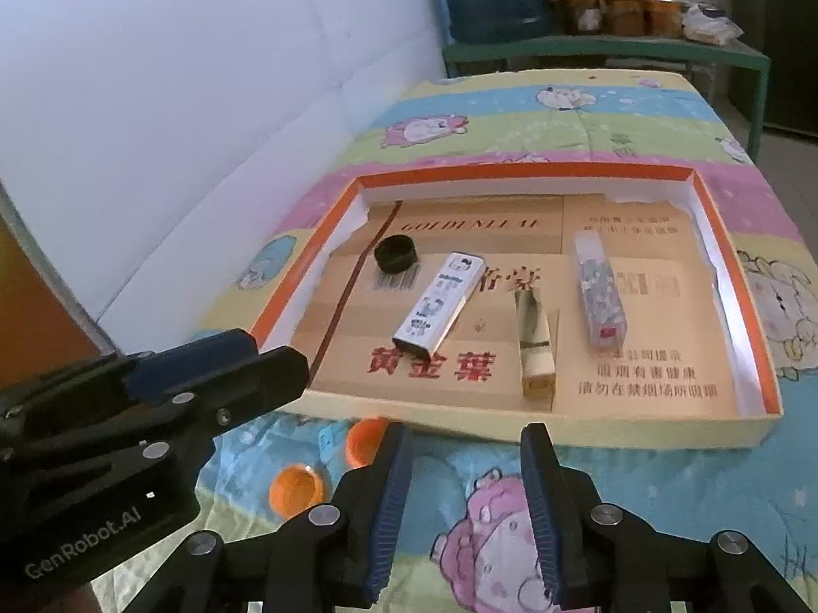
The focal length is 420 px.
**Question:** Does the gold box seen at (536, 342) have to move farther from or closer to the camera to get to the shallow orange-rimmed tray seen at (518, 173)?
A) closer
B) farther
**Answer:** B

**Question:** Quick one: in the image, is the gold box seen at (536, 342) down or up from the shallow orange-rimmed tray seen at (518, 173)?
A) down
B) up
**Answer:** A

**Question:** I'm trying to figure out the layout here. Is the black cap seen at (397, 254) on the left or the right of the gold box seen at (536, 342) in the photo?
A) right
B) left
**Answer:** B

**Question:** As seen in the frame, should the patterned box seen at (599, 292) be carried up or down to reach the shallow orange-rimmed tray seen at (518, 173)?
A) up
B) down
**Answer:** A

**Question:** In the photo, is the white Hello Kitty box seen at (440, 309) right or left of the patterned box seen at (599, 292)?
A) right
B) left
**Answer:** B

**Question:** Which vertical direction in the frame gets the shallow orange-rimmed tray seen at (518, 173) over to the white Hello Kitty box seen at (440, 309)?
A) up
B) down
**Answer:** B

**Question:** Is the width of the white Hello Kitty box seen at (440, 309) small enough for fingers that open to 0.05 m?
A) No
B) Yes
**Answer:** B

